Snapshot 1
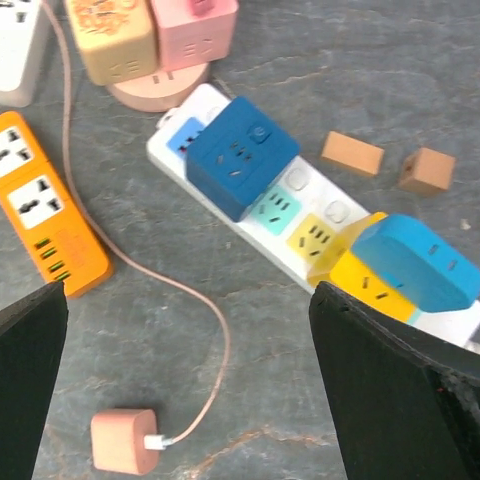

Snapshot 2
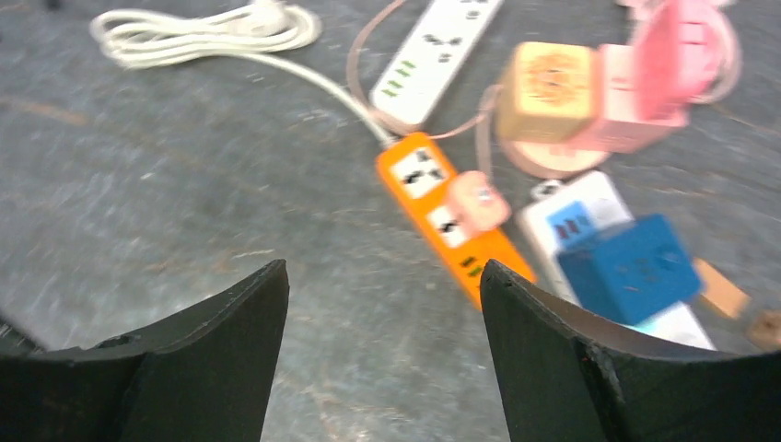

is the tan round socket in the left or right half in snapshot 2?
Right.
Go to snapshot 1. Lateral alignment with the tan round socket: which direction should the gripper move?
Left.
